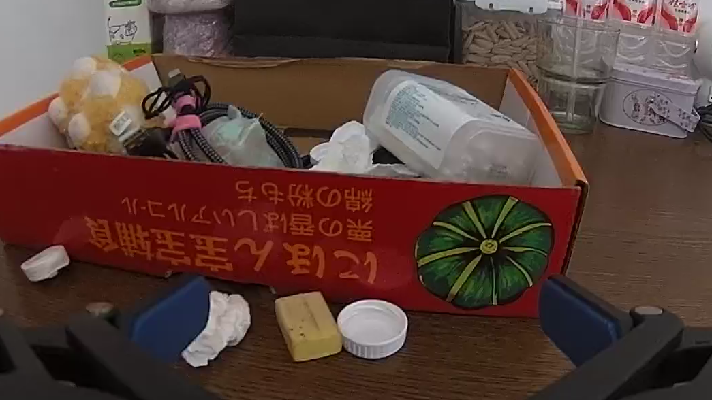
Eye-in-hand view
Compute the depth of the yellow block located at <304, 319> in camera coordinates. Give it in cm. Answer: ~20.6 cm
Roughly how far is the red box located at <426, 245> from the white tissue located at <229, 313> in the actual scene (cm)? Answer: ~8.8 cm
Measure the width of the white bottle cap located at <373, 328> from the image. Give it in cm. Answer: ~2.9 cm
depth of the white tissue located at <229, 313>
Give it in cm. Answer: ~20.0 cm
